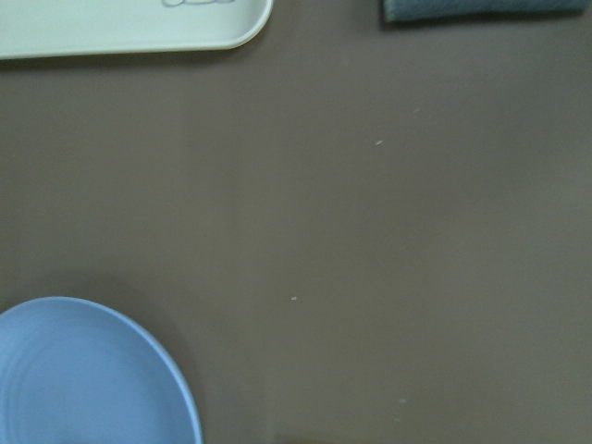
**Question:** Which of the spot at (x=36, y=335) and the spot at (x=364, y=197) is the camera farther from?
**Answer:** The spot at (x=36, y=335)

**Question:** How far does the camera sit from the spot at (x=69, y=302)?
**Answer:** 13.0 inches

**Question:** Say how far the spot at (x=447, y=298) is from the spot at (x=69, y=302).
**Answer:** 11.1 inches

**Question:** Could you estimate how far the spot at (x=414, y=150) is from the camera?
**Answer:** 11.8 inches

